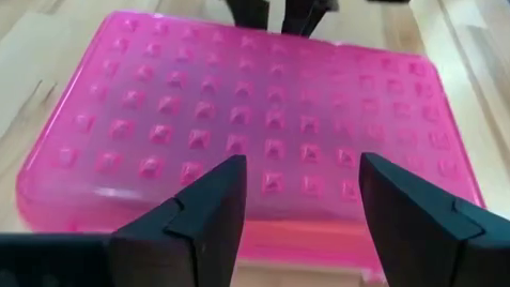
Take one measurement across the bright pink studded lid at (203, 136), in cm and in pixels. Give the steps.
Actual size ≈ 19.6 cm
Endpoints: (51, 116), (473, 174)
Size in pixels = √((473 - 51)² + (174 - 116)²) = 426 px
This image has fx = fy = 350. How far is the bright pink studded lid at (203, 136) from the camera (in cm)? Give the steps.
Distance = focal length × actual size / size in pixels = 350 × 19.6 / 426 = 16.1 cm
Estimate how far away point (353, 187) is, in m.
0.150
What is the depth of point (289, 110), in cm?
17.1
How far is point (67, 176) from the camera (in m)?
0.135
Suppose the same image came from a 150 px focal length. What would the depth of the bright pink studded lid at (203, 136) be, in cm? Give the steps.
Distance = focal length × actual size / size in pixels = 150 × 19.6 / 426 = 6.9 cm
